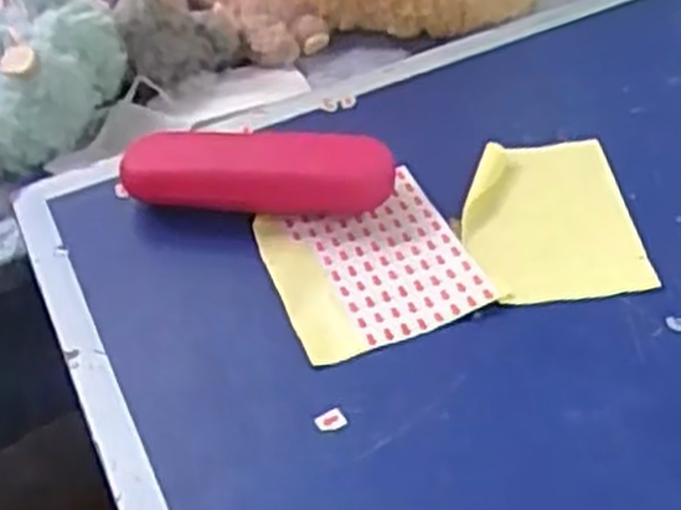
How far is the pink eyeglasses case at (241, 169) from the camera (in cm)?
54.7
